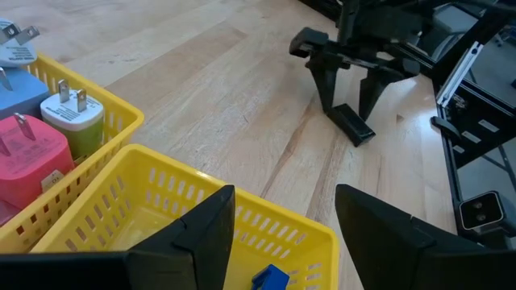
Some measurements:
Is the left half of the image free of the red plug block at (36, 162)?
no
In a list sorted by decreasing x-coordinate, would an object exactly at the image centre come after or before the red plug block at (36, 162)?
before
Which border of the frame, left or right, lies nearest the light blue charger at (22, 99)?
left
